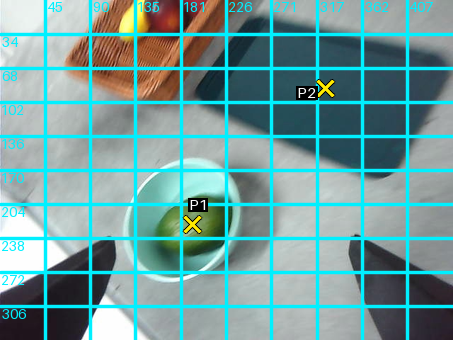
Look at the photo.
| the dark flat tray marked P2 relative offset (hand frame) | right 109 millimetres, up 25 millimetres, forward 276 millimetres |
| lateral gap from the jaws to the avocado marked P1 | left 37 millimetres |
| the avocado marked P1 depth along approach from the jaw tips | 153 millimetres |
